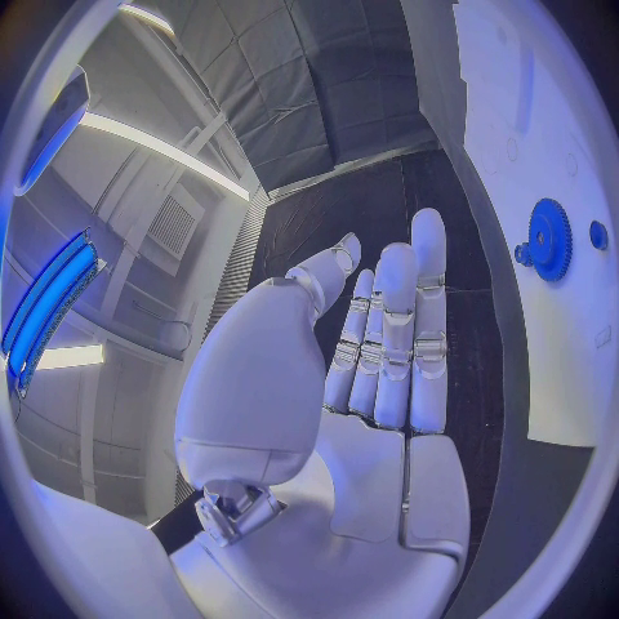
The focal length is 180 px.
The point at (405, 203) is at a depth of 0.788 m.
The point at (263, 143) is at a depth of 1.034 m.
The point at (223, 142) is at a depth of 1.921 m.
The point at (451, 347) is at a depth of 0.553 m.
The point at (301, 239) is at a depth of 1.061 m.
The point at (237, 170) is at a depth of 2.048 m.
